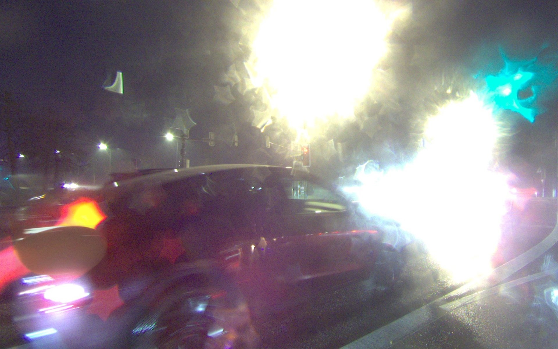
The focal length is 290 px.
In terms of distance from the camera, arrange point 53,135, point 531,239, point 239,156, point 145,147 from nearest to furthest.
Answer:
1. point 531,239
2. point 53,135
3. point 239,156
4. point 145,147

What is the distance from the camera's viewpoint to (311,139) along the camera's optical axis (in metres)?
17.4

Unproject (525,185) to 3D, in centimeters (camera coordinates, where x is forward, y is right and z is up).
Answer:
(7311, 6249, -230)

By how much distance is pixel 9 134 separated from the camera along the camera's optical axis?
24.5 meters

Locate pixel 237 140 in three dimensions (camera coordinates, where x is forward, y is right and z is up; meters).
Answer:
(31.93, -4.89, 3.85)

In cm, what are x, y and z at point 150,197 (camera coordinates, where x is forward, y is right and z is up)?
(221, -101, -15)

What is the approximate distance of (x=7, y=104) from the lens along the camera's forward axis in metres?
24.4

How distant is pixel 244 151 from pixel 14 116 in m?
34.9

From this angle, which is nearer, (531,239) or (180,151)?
(531,239)

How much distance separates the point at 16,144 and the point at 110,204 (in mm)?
32179

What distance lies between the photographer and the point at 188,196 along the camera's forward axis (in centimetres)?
228

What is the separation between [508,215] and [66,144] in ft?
128

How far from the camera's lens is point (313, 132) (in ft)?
56.5

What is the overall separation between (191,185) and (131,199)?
46 cm

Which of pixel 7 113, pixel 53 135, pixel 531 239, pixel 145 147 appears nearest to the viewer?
pixel 531 239

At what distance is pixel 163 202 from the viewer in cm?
221

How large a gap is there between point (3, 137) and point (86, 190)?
33205 mm

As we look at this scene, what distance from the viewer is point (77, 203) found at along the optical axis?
6.37 ft

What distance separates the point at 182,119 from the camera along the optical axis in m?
26.2

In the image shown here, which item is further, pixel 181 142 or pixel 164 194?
pixel 181 142

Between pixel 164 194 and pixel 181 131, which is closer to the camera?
pixel 164 194

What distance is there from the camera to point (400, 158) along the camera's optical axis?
44.1m

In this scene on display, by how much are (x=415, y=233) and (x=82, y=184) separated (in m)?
7.57
